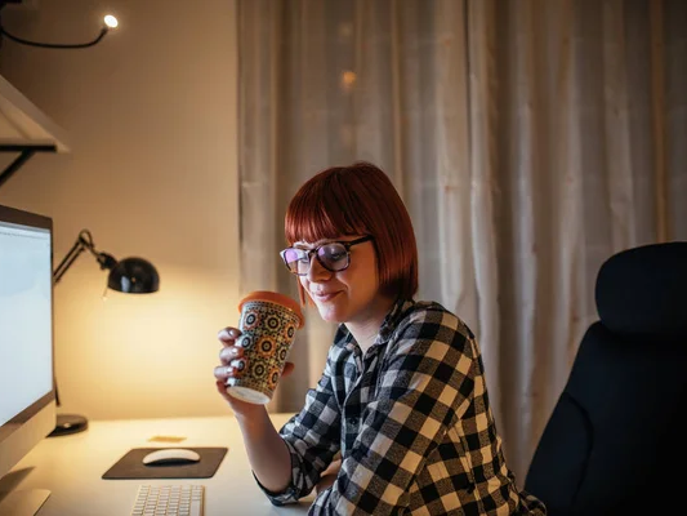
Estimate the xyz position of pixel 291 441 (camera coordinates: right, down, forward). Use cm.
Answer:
(-9, 33, 107)

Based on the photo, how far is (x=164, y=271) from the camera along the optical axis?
66.8 inches

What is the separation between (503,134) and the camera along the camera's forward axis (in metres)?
1.79

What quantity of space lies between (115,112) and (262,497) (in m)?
1.18

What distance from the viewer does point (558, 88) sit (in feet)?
5.82

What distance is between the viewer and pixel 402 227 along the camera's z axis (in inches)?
36.3

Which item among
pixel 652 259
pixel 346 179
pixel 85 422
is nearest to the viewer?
pixel 346 179

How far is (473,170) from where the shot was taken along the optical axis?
5.64ft

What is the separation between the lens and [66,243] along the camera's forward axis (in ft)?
5.47

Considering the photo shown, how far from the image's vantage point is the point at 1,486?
1080 millimetres

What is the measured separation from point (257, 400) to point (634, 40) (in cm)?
169

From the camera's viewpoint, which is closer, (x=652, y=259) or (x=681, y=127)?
(x=652, y=259)

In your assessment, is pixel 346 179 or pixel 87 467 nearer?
pixel 346 179

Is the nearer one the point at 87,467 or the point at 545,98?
the point at 87,467

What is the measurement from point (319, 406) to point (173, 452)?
0.34 metres

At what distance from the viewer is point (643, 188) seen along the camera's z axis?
5.94ft

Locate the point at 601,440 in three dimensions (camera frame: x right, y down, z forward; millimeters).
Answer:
(484, 343, 1107)

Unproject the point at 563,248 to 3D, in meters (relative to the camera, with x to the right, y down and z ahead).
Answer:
(0.66, -0.03, 1.76)

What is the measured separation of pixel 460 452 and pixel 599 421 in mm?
428

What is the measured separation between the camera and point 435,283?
1.76 m

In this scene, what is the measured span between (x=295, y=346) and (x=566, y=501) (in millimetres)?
846

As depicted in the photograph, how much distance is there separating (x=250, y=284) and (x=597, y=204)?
1.07 meters

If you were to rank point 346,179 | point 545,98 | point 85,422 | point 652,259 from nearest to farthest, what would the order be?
point 346,179
point 652,259
point 85,422
point 545,98
